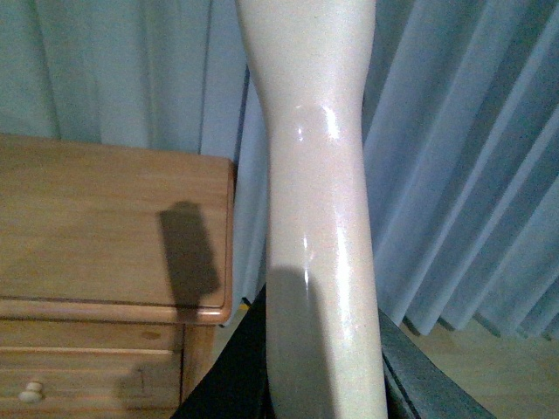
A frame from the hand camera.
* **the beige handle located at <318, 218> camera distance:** 7cm
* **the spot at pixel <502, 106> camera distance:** 66cm
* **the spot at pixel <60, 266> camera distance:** 44cm
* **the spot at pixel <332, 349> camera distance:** 6cm
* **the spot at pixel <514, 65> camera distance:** 64cm
